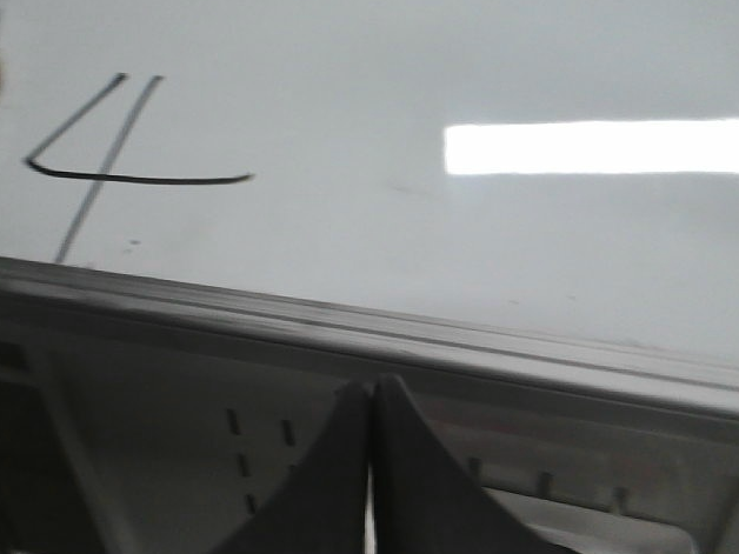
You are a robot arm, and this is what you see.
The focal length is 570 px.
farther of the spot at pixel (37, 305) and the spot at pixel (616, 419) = The spot at pixel (37, 305).
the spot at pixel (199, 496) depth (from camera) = 43.7 centimeters.
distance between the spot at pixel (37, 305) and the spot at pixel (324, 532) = 27.8 centimeters.
